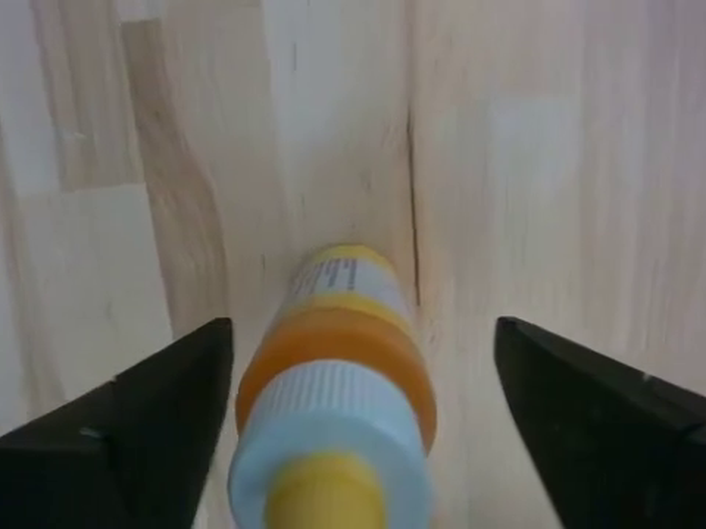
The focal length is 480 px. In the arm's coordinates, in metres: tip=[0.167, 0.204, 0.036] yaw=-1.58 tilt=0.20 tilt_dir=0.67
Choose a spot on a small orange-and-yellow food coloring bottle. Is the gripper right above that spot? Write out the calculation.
Small orange-and-yellow food coloring bottle: at (336, 390)
Where the gripper would land: (376, 346)
Error right in the image: about -0.004 m
Error up in the image: about 0.012 m (measured parallel to the ground, though from here the point appears below the landing spot)
Image right, in the arm's axes = (cos(yaw), sin(yaw)) = (cos(-1.58), sin(-1.58)) = (-0.009, -1.000)
Image up, in the arm's axes = (-sin(yaw), cos(yaw)) = (1.000, -0.009)
Move = error right * image right + error up * image up = -0.004 * (-0.009, -1.000) + 0.012 * (1.000, -0.009) = (0.012, 0.004) m
Goal = tip + move = (0.167, 0.204) + (0.012, 0.004) = (0.179, 0.208) m
Length of the move = sqrt(0.012^2 + 0.004^2) = 0.013 m
Lined up (within 0.02 m)? 0.013 < 0.02, so yes
